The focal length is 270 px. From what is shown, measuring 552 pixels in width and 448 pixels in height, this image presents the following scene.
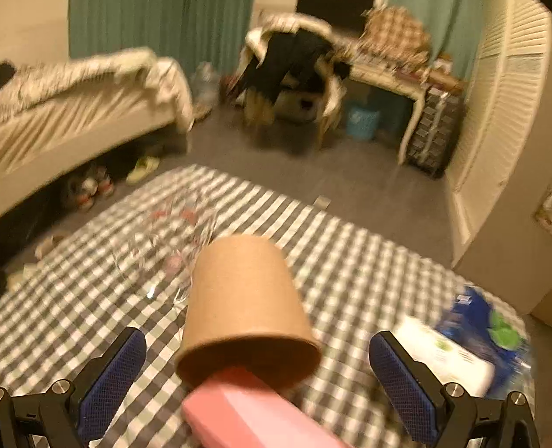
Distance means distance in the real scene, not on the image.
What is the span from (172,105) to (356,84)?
1.75 m

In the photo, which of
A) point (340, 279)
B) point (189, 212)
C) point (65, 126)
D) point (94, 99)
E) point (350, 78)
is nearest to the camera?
point (340, 279)

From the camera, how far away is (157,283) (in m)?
0.23

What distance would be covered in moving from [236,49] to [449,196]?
267.8cm

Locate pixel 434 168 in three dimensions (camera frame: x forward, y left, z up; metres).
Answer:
(1.940, -1.324, 0.493)

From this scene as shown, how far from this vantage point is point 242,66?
2469 millimetres

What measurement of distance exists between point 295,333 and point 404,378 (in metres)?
0.06

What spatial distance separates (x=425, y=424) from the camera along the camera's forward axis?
2.09 inches

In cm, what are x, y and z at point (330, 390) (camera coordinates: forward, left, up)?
(17.4, -4.4, -12.5)

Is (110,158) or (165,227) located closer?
(165,227)

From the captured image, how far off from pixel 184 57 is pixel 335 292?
369.2cm

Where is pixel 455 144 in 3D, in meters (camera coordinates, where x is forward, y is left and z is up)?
(1.868, -1.541, 0.721)

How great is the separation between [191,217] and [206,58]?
133.45 inches

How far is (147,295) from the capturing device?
21.6cm

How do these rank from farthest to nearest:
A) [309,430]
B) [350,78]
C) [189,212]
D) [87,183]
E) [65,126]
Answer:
[350,78] > [87,183] > [65,126] > [189,212] > [309,430]

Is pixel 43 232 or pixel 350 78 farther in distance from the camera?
pixel 350 78

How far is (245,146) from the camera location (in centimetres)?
181.4

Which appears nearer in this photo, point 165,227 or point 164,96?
point 165,227

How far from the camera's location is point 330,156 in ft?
6.22

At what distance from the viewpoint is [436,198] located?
5.623 ft

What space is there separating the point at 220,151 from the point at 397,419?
1728 mm

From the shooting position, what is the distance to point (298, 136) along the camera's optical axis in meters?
2.12

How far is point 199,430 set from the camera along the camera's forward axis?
106 mm
